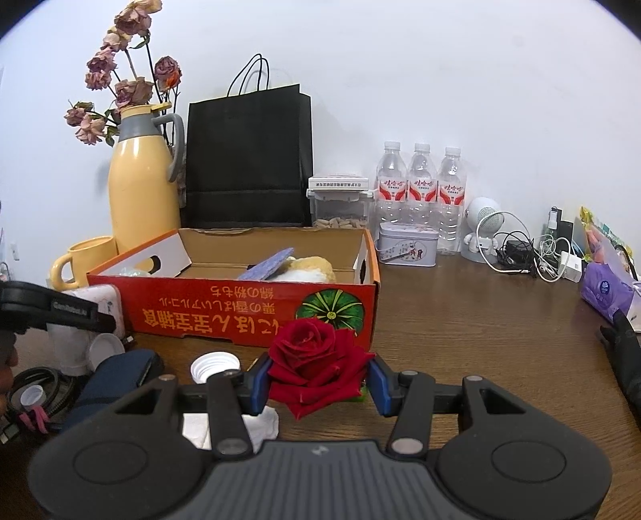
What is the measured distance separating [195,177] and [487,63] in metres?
0.698

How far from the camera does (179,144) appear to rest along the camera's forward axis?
427 mm

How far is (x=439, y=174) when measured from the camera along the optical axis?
549mm

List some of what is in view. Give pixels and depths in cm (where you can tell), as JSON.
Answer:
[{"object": "black paper bag", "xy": [248, 160], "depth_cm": 51.9}, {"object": "tin", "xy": [409, 250], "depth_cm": 50.7}, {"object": "white cap", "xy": [214, 366]}, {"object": "bottle", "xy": [70, 348], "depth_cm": 18.5}]

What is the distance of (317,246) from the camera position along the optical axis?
1.532 feet

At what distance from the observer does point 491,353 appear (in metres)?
0.264

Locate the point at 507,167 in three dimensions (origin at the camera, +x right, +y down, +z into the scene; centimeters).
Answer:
(41.7, -27.0, 53.1)

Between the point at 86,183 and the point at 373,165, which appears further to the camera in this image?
the point at 86,183

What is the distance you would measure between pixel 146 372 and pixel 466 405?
0.203 metres

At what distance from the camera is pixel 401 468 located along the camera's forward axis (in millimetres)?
50

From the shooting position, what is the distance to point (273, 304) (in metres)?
0.257

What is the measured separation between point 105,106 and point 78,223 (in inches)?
16.61

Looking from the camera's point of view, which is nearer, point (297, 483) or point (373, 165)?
point (297, 483)

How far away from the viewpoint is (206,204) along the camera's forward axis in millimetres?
565

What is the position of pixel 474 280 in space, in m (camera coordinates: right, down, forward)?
(0.259, -0.014, 0.459)

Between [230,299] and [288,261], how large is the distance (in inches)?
3.88

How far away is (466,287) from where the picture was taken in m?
0.430

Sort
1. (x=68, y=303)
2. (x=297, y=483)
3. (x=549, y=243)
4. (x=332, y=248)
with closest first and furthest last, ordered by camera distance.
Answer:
(x=297, y=483) → (x=68, y=303) → (x=332, y=248) → (x=549, y=243)
